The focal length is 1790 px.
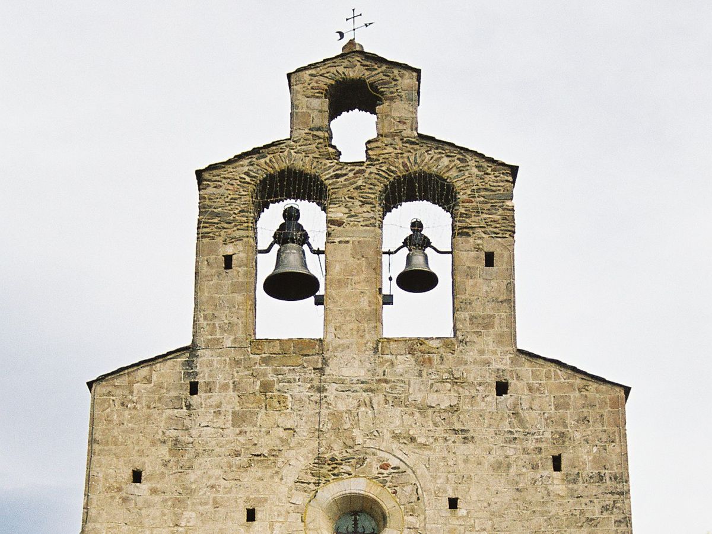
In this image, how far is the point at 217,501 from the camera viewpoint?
21484 mm

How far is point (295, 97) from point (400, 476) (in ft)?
18.4

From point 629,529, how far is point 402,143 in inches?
235

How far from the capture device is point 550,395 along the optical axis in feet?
72.4

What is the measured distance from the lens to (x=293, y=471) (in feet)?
70.9

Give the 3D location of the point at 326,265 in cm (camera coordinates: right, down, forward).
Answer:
(-37, -2, 2288)

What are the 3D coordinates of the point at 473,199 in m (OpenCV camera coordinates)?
(1.52, -0.87, 23.28)

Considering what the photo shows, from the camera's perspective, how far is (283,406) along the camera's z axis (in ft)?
72.3

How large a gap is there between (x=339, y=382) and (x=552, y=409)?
8.63 ft

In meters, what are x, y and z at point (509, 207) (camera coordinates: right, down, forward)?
(1.98, -0.77, 23.20)

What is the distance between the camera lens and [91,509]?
70.7 feet

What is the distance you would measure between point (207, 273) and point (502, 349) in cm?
389

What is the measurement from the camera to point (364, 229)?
23.1 metres

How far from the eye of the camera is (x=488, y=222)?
23.1 m

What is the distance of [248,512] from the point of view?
2145cm

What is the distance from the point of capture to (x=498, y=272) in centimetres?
2283

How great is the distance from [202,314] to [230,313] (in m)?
0.36

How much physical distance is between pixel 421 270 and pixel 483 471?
3038mm
